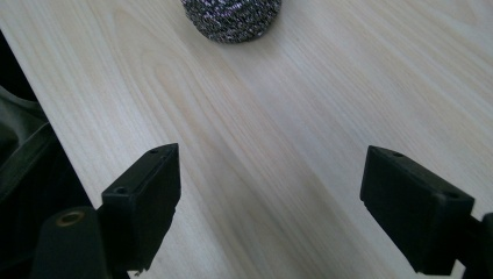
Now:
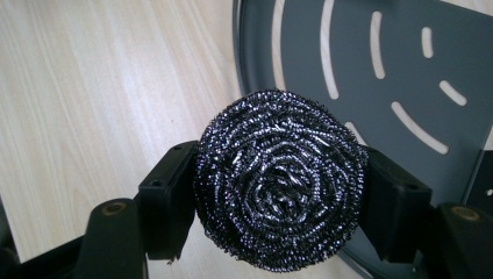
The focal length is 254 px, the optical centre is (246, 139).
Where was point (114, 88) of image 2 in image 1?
out of view
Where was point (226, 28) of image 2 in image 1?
out of view
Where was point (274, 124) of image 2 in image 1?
moved
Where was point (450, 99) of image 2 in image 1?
out of view
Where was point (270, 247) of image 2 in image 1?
moved
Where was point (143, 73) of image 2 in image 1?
out of view
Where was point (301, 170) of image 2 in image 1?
out of view
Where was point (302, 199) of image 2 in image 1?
out of view
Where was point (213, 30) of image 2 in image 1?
out of view
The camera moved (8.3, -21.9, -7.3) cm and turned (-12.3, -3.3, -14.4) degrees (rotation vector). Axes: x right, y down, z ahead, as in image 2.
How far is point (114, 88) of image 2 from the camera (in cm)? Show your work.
In image 1: out of view, so can't triangulate
Estimated depth ≈ 22.1 cm
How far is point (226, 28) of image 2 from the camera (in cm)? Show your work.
In image 1: out of view, so can't triangulate
Estimated depth ≈ 21.5 cm
